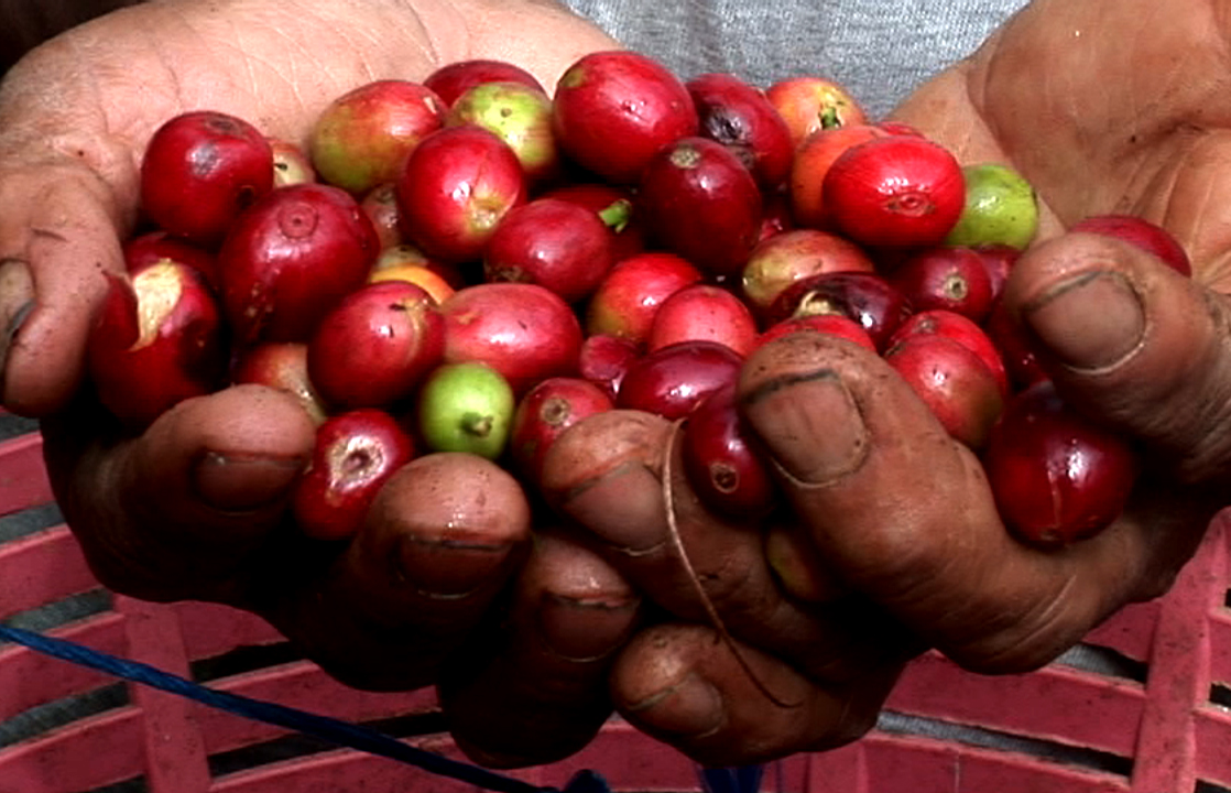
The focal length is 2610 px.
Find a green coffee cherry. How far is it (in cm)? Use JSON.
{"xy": [467, 409], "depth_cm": 33.7}
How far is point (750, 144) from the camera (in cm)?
39.6
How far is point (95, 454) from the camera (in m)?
0.349
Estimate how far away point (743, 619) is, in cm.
31.9
